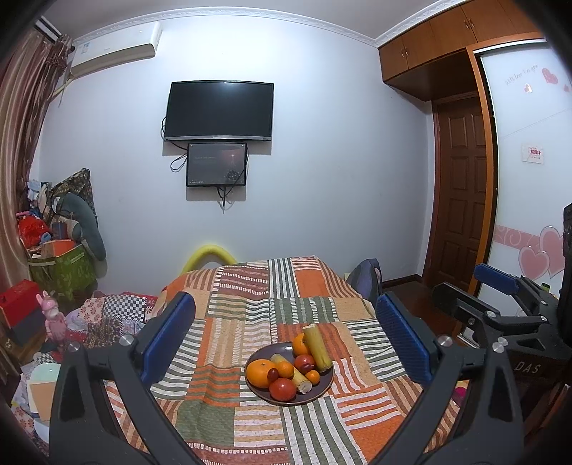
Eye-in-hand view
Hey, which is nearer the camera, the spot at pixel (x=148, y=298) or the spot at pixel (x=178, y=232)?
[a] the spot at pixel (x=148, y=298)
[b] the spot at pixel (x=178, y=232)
a
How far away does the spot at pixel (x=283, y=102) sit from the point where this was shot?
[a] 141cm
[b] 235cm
a
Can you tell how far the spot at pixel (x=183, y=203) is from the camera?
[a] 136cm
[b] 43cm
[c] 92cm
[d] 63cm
a
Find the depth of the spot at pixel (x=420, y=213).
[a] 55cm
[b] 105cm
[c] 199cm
c
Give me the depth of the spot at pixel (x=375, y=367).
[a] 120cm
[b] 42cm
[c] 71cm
b
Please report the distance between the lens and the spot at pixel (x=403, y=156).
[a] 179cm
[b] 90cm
a
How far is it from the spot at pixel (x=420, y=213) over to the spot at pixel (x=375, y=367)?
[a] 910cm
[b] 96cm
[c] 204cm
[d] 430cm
c
